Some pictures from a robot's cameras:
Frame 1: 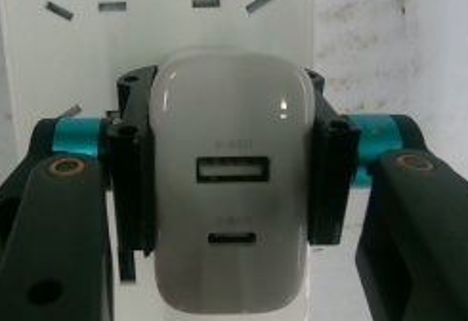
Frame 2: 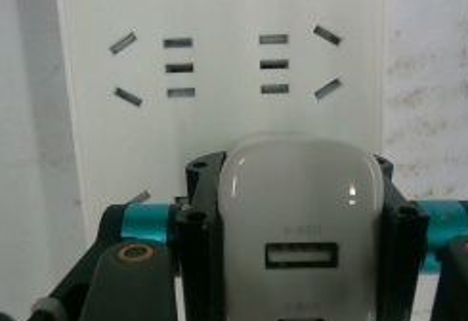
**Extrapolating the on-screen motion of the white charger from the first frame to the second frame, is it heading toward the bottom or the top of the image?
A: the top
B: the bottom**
B

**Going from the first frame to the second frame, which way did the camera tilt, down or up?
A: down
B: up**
B

